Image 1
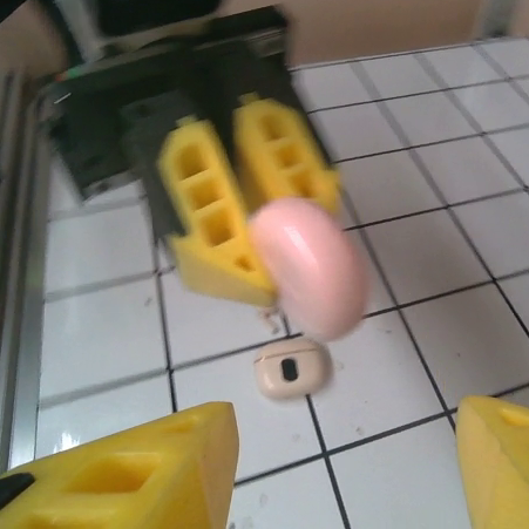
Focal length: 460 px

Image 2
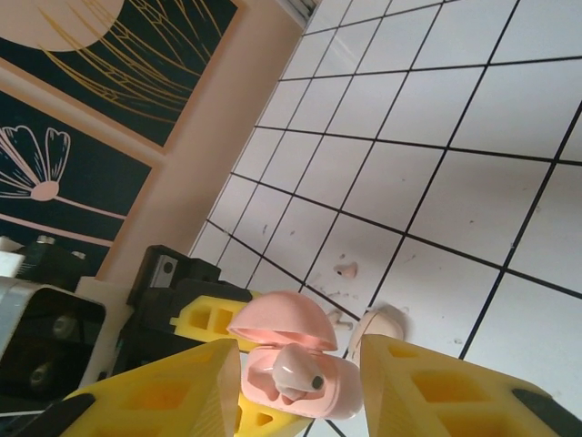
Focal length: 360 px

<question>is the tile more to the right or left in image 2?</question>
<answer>right</answer>
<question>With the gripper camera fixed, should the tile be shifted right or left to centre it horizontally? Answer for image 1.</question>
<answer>right</answer>
